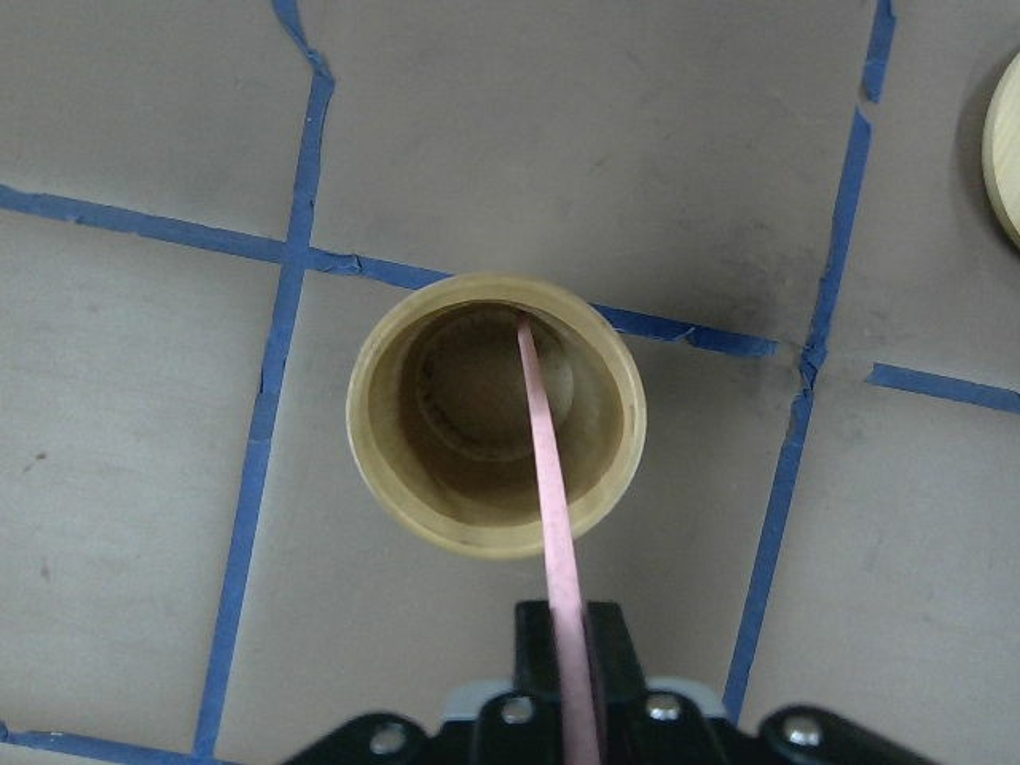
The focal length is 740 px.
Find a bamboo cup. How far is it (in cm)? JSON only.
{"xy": [392, 477], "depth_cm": 21.8}
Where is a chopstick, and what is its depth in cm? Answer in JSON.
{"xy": [549, 477], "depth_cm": 20.0}
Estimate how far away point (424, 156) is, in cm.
32.4
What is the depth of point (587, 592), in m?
0.34
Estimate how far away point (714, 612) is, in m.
0.34
